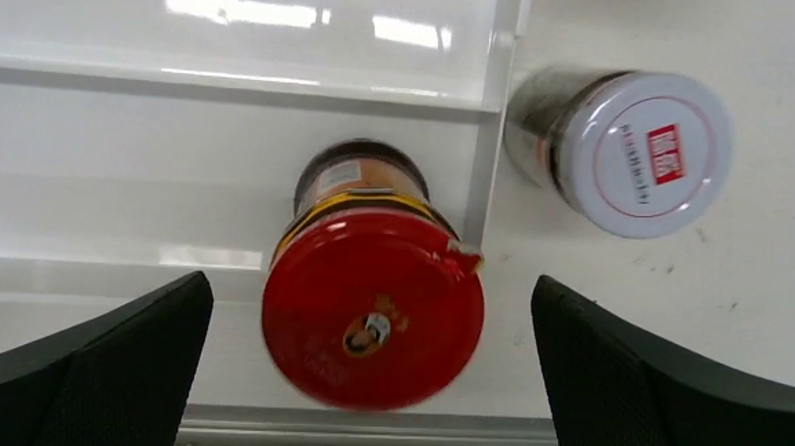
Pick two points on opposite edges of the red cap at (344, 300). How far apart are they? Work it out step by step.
True size ≈ 6.2 cm
Endpoints: (262, 300), (482, 300)
Size in the image = 482 − 262 = 220 px
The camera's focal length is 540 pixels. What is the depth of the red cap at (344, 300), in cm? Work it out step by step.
Distance = focal length × true size / size in the image = 540 × 6.2 / 220 = 15.2 cm
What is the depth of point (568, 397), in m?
0.117
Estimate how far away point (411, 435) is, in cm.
34.0
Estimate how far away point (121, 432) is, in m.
0.104
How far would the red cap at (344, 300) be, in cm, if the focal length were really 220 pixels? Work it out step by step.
Distance = focal length × true size / size in the image = 220 × 6.2 / 220 = 6.2 cm
